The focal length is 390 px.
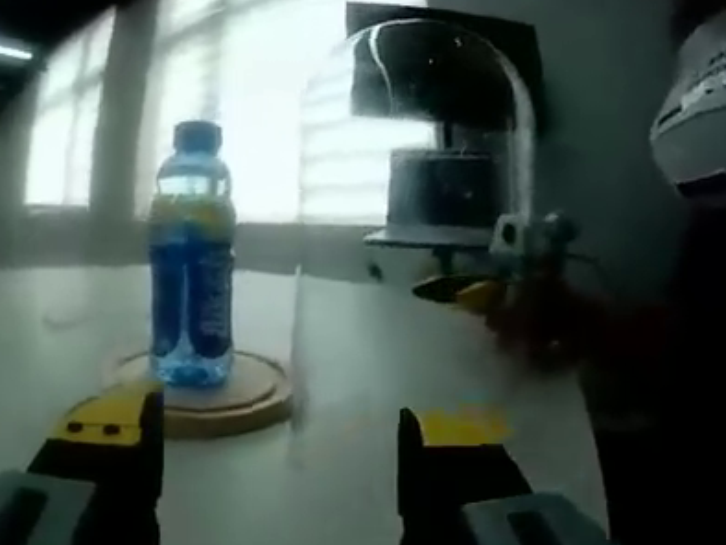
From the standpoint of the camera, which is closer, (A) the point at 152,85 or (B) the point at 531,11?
(B) the point at 531,11

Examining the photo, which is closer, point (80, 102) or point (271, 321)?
point (271, 321)

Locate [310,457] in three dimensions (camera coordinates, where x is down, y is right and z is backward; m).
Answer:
(0.122, -0.030, -0.234)

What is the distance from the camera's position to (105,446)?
7.1 centimetres

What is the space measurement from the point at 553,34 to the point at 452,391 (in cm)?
136.3

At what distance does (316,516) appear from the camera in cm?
17.5

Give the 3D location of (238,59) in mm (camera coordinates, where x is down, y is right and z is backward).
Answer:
(-1141, -636, -1786)

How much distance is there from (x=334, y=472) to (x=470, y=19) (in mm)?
1227

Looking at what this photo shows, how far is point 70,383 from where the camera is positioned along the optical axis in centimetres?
26.5

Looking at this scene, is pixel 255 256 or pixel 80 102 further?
pixel 80 102

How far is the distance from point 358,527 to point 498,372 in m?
0.276

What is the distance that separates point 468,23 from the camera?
987mm

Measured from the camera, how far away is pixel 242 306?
0.692 meters

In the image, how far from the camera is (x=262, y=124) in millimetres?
1740

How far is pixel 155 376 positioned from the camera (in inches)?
11.22

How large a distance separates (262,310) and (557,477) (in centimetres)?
57.0

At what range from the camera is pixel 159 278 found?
0.264 meters

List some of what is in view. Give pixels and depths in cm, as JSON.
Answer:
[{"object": "blue bottle", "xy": [192, 258], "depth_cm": 26.3}]
